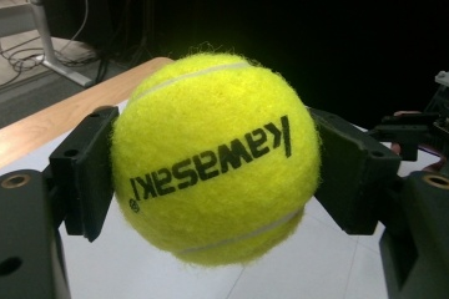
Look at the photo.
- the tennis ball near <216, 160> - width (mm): 51
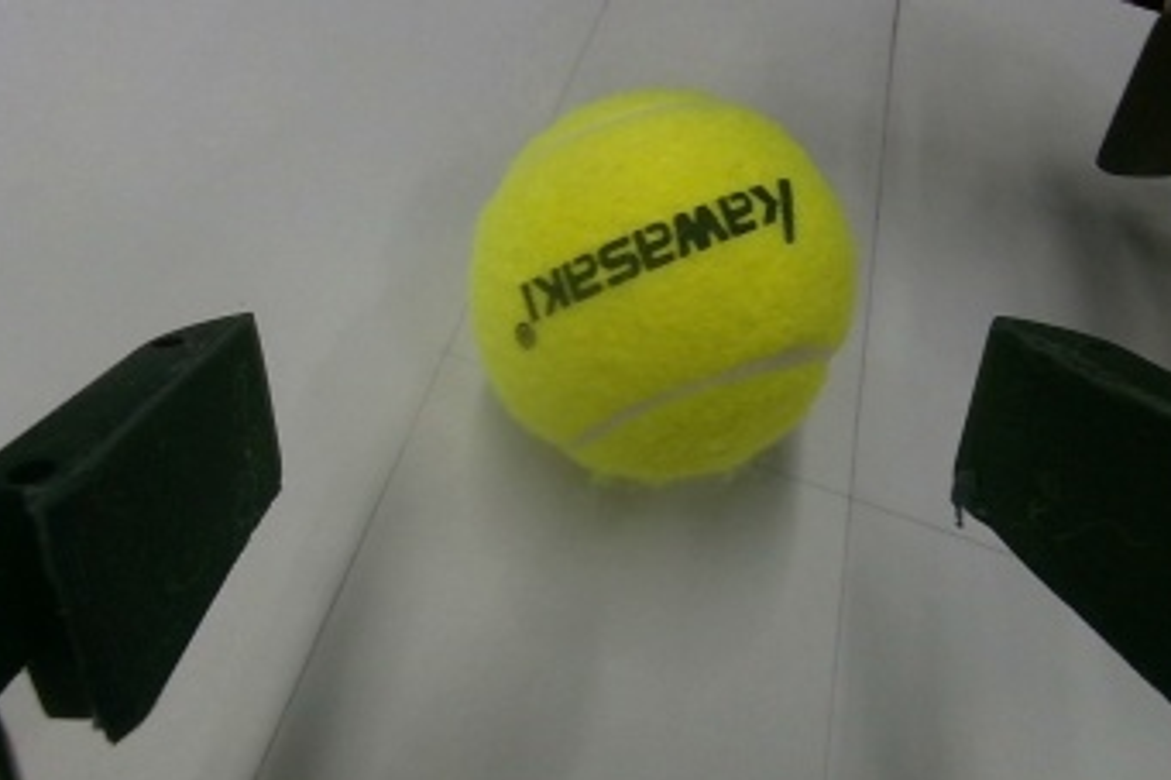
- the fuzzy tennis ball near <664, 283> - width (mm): 60
